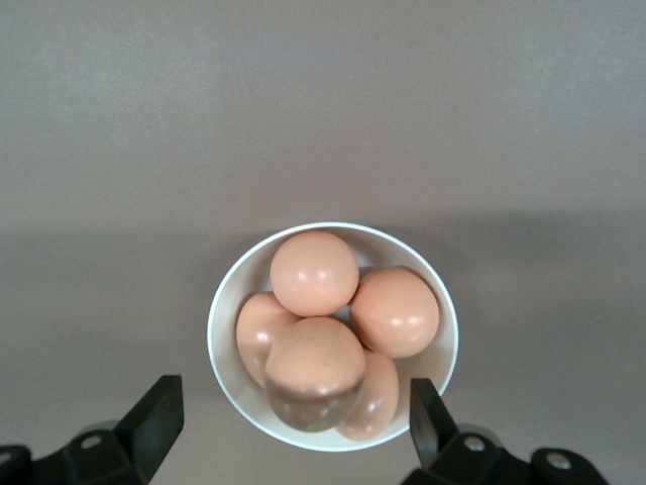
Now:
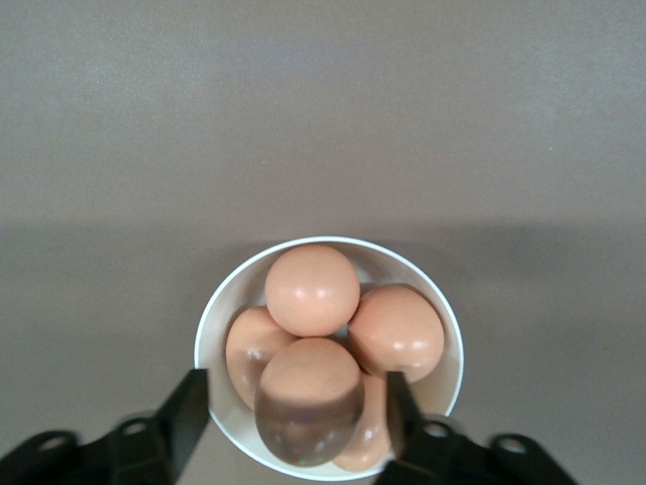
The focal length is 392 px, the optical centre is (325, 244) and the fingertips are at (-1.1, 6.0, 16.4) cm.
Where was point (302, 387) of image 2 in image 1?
[306, 361]
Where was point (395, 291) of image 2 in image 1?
[393, 273]
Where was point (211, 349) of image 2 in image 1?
[223, 333]
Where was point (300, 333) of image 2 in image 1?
[303, 314]
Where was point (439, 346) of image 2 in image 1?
[435, 321]
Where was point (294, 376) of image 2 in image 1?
[299, 351]
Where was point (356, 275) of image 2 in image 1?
[356, 258]
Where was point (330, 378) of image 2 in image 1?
[332, 352]
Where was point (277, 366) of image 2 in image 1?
[283, 343]
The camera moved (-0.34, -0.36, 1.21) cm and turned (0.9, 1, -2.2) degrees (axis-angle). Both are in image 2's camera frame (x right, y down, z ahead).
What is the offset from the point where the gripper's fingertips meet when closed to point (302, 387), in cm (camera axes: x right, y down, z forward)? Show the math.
Match in image 1: (306, 361)
Lens distortion: small
Corrected for the turn = (306, 361) rotated by (-0.9, -1, 2.2) degrees = (294, 367)
Parallax in y = 367 - 387 = -20 px
Pixels from centre = 367 - 244 = 123 px
Depth = (focal length · move down - pixels from centre · move ahead) / parallax = (392 · (-0.36) - 123 · 1.21) / (-20) = (-141.12 - 148.83) / (-20) = -289.95 / (-20) = 14.5 cm
Right of the camera = (x - centre x) · depth / focal length = (302 - 325) · 14.5 / 392 = -0.9 cm
Down from the camera = (y - centre y) · depth / focal length = (387 - 244) · 14.5 / 392 = 5.3 cm
From the fingertips = (right, down, depth) - fingertips = (-0.9, 5.3, 14.5) - (-1.1, 6.0, 16.4) = (0.2, -0.7, -1.9) cm
Between the fingers? yes
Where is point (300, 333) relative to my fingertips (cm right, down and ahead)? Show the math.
Match in image 1: (303, 314)
Lens distortion: small
Corrected for the turn = (303, 314) rotated by (-0.9, -1, 2.2) degrees = (293, 319)
Parallax in y = 319 - 333 = -14 px
Pixels from centre = 319 - 244 = 75 px
Depth = (focal length · move down - pixels from centre · move ahead) / parallax = (392 · (-0.36) - 75 · 1.21) / (-14) = (-141.12 - 90.75) / (-14) = -231.87 / (-14) = 16.6 cm
Right of the camera = (x - centre x) · depth / focal length = (300 - 325) · 16.6 / 392 = -1.1 cm
Down from the camera = (y - centre y) · depth / focal length = (333 - 244) · 16.6 / 392 = 3.8 cm
From the fingertips = (right, down, depth) - fingertips = (-1.1, 3.8, 16.6) - (-1.1, 6.0, 16.4) = (0.0, -2.2, 0.2) cm
Between the fingers? no
